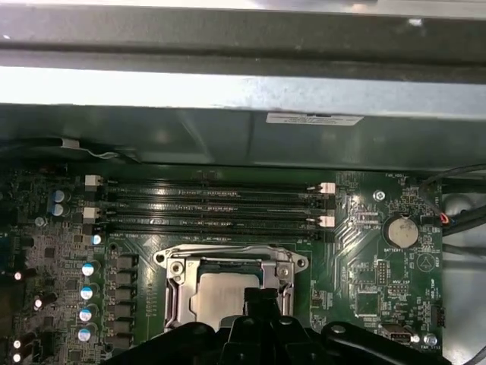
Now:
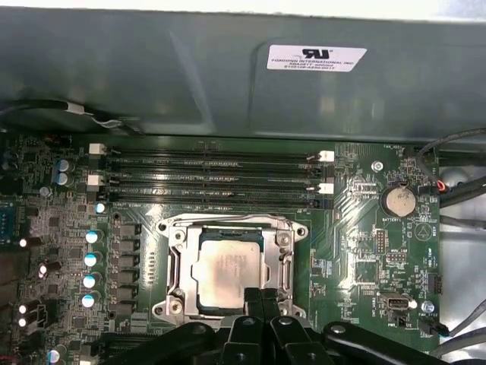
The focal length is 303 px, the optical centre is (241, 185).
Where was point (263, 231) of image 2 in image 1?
[263, 263]
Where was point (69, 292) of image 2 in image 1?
[65, 324]
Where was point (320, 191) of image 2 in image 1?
[320, 223]
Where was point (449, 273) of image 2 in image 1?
[452, 304]
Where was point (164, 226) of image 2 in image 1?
[162, 258]
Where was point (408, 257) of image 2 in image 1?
[410, 288]
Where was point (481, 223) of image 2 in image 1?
[485, 250]
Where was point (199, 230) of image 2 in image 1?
[197, 261]
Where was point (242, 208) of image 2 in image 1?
[241, 239]
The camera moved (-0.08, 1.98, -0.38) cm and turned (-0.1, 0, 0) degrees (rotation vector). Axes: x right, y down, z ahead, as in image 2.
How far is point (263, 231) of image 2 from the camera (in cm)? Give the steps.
Same point in image 1: (263, 263)
Lens distortion: small
Corrected for the turn = (263, 263) rotated by (0.1, 0, 0) degrees = (263, 262)
Parallax in y = 262 - 231 = 31 px
Pixels from centre = 262 - 185 = 77 px
Depth = (focal length × move down - pixels from centre × move ahead) / parallax = (303 × 1.98 - 77 × (-0.38)) / 31 = (599.94 - (-29.26)) / 31 = 629.2 / 31 = 20.3 cm
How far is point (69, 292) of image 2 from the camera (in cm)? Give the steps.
Same point in image 1: (65, 324)
Lens distortion: small
Corrected for the turn = (65, 324) rotated by (0.1, 0, 0) degrees = (65, 323)
Parallax in y = 323 - 292 = 31 px
Pixels from centre = 323 - 185 = 138 px
Depth = (focal length × move down - pixels from centre × move ahead) / parallax = (303 × 1.98 - 138 × (-0.38)) / 31 = (599.94 - (-52.44)) / 31 = 652.38 / 31 = 21.0 cm
